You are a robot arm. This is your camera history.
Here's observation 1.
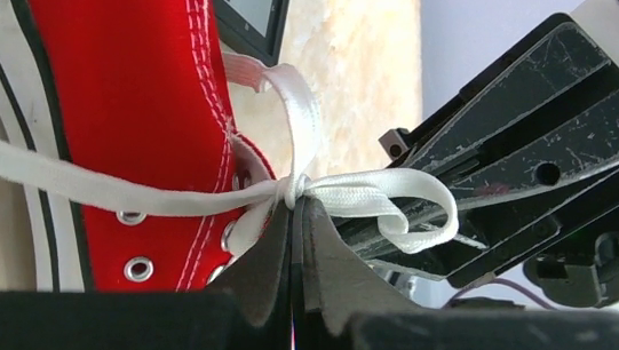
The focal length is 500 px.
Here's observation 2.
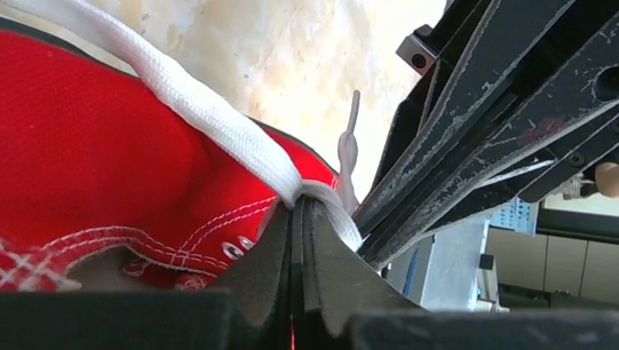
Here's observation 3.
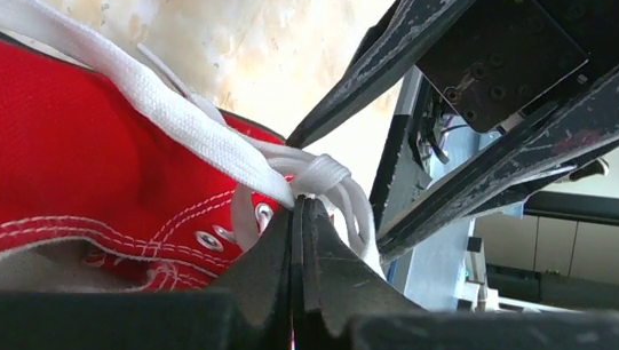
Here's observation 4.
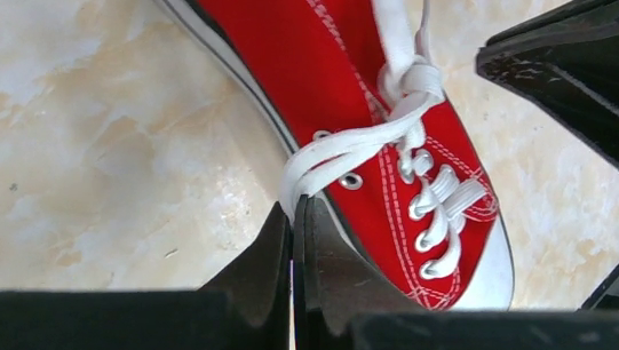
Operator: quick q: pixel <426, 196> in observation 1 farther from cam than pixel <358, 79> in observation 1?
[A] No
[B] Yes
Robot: [A] No
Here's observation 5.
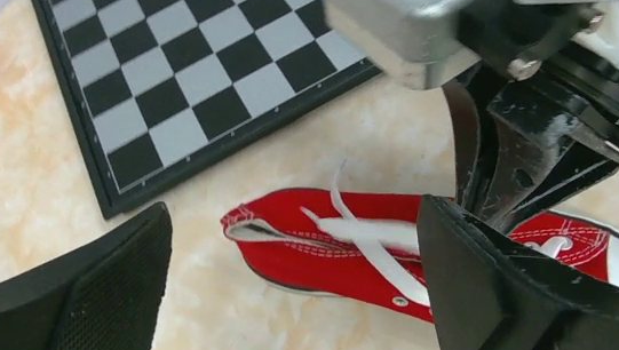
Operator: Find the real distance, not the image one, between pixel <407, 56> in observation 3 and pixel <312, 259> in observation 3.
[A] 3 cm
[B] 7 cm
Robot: [B] 7 cm
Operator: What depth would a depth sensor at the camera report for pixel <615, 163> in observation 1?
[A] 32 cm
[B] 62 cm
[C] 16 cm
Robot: [C] 16 cm
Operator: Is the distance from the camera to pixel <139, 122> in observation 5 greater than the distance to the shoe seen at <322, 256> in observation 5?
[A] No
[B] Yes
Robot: [B] Yes
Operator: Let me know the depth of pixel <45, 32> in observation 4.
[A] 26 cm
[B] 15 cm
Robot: [B] 15 cm
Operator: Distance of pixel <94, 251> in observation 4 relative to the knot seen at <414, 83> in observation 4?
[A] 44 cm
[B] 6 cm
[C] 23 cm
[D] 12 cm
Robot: [D] 12 cm
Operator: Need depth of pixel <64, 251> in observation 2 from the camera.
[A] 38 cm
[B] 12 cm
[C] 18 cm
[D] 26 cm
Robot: [B] 12 cm
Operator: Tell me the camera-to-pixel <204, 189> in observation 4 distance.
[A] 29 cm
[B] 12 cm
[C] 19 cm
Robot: [C] 19 cm
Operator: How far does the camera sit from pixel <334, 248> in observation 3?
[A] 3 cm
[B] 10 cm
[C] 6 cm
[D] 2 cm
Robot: [B] 10 cm
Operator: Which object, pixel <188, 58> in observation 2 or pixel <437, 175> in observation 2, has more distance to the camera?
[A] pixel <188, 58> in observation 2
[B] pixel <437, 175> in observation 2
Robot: [A] pixel <188, 58> in observation 2
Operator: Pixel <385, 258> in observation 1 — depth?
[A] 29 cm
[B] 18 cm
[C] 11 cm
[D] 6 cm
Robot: [B] 18 cm
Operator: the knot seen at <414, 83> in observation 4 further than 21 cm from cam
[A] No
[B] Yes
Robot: [A] No
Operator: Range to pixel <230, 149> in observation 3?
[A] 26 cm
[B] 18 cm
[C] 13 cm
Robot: [C] 13 cm
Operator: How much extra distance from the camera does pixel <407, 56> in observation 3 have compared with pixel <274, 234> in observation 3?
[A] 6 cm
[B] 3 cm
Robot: [B] 3 cm
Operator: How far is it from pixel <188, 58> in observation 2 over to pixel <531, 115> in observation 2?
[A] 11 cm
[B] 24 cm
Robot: [A] 11 cm
